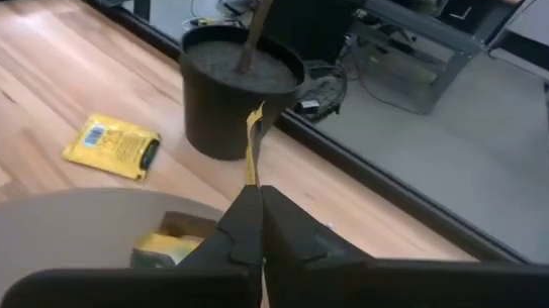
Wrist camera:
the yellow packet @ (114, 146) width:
7 cm
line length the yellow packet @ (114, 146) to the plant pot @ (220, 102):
11 cm
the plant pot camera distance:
28 cm
